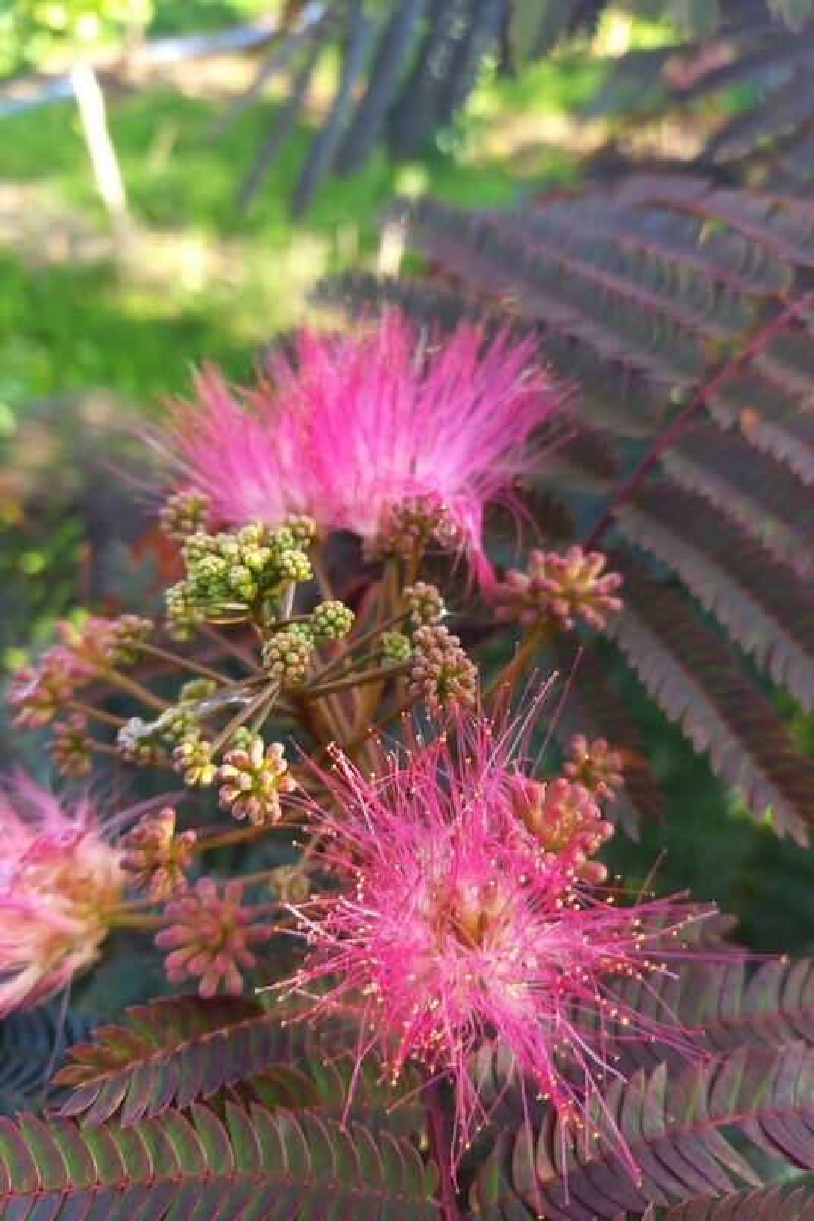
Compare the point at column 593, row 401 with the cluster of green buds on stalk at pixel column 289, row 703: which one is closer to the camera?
The cluster of green buds on stalk at pixel column 289, row 703

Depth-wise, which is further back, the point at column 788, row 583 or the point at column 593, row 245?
The point at column 593, row 245

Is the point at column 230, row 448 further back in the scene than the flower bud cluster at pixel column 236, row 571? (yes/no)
Yes

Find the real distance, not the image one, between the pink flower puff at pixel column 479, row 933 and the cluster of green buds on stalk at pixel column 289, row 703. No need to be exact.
0.03 meters

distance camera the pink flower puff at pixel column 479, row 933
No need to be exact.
0.18 meters

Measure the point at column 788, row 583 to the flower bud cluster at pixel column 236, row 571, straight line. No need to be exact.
0.07 meters

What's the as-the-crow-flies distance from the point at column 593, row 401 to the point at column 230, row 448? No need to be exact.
0.05 meters

